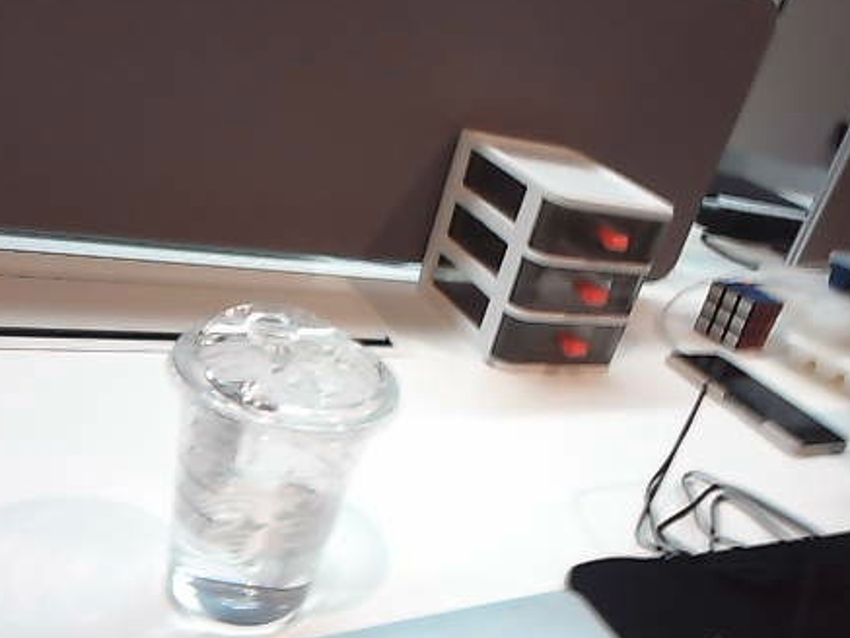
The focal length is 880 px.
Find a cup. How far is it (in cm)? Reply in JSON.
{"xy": [275, 469], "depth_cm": 34.5}
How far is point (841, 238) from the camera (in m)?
1.088
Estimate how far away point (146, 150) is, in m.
0.665
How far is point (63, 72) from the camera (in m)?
0.612
